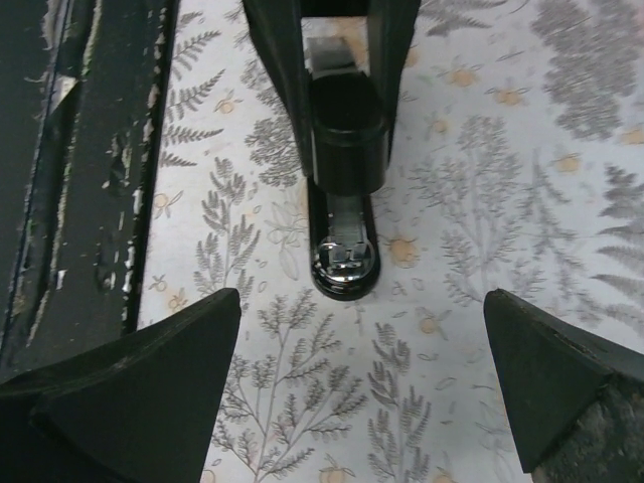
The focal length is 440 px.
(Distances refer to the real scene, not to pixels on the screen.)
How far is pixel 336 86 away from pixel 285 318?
139 millimetres

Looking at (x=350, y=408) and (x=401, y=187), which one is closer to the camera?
(x=350, y=408)

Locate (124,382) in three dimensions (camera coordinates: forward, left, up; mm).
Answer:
(82, 36, -26)

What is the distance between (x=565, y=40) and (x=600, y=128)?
0.07 metres

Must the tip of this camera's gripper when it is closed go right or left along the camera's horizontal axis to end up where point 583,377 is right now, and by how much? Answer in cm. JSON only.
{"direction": "right", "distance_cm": 3.6}

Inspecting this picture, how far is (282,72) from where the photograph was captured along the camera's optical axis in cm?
16.5

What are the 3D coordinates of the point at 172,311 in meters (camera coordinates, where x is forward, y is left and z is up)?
(0.257, 0.085, -0.040)

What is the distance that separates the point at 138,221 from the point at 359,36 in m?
0.19

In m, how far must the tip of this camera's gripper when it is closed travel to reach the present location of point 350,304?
0.11

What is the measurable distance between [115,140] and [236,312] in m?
0.18

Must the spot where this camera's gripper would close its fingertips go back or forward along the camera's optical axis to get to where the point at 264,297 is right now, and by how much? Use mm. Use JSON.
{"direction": "forward", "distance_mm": 111}

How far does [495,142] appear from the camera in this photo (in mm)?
285

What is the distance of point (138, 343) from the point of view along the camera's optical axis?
0.10 metres

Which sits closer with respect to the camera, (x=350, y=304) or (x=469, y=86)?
(x=350, y=304)

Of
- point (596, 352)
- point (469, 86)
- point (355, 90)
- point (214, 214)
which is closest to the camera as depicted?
point (596, 352)

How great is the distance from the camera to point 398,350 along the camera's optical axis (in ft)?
0.83

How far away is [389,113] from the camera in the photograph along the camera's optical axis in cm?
17.1

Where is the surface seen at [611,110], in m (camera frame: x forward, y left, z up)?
(0.292, -0.207, 0.094)

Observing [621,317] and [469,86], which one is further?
[469,86]

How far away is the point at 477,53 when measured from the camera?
0.30 metres

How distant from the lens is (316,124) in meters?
0.15

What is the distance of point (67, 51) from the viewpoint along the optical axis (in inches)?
11.55

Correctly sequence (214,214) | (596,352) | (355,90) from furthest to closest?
(214,214), (355,90), (596,352)

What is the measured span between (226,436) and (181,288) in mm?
87

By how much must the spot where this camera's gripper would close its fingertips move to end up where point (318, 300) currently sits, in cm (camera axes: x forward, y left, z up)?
(11.1, 1.5, -1.5)

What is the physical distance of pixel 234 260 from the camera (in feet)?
0.87

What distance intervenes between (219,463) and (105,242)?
0.464ft
